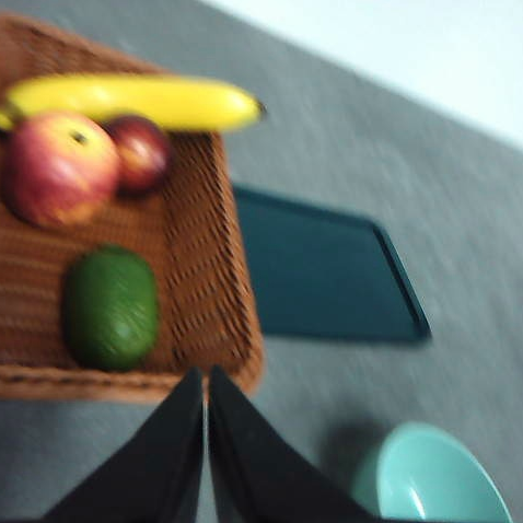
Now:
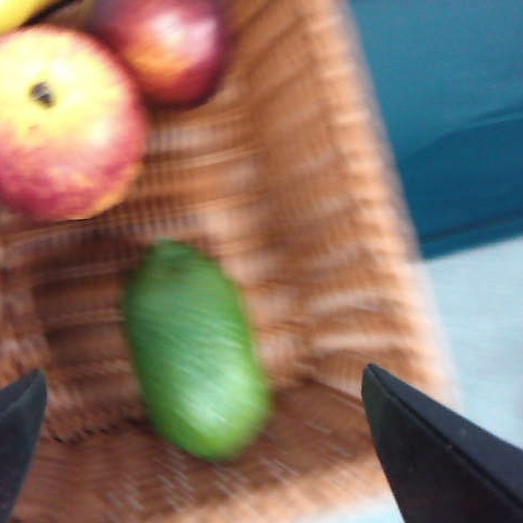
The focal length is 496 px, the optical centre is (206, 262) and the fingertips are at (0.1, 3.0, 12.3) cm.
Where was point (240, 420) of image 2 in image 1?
[139, 343]
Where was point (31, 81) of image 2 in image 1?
[74, 130]
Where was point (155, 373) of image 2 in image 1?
[87, 312]
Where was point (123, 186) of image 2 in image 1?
[94, 207]
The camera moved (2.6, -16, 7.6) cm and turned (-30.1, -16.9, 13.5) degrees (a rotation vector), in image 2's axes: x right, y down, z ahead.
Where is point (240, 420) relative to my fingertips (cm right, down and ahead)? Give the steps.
In image 1: (139, 343)
Lens distortion: small
Corrected for the turn = (139, 343) rotated by (30.1, 16.9, -13.5) degrees = (278, 70)
Disparity in y = 70 - 420 = -350 px
Pixels from centre = 70 - 262 = -192 px
Depth = (focal length × move down - pixels from centre × move ahead) / disparity = (496 × (-16) - (-192) × 7.6) / (-350) = (-7936 - (-1459.2)) / (-350) = -6476.8 / (-350) = 18.5 cm
Right of the camera = (x - centre x) × depth / focal length = (240 - 206) × 18.5 / 496 = 1.3 cm
Down from the camera = (y - centre y) × depth / focal length = (420 - 262) × 18.5 / 496 = 5.9 cm
Offset = (right, down, depth) - fingertips = (1.3, 5.9, 18.5) - (0.1, 3.0, 12.3) = (1.2, 2.9, 6.2) cm
Between the fingers? no
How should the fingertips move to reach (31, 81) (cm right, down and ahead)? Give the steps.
In image 1: (74, 130)
Lens distortion: small
Corrected for the turn = (74, 130) rotated by (30.1, 16.9, -13.5) degrees = (136, -181)
Disparity in y = -181 - 81 = -262 px
Pixels from centre = -181 - 262 = -443 px
Depth = (focal length × move down - pixels from centre × move ahead) / disparity = (496 × (-16) - (-443) × 7.6) / (-262) = (-7936 - (-3366.8)) / (-262) = -4569.2 / (-262) = 17.4 cm
Right of the camera = (x - centre x) × depth / focal length = (31 - 206) × 17.4 / 496 = -6.1 cm
Down from the camera = (y - centre y) × depth / focal length = (81 - 262) × 17.4 / 496 = -6.3 cm
Offset = (right, down, depth) - fingertips = (-6.1, -6.3, 17.4) - (0.1, 3.0, 12.3) = (-6.2, -9.3, 5.1) cm
Between the fingers? no
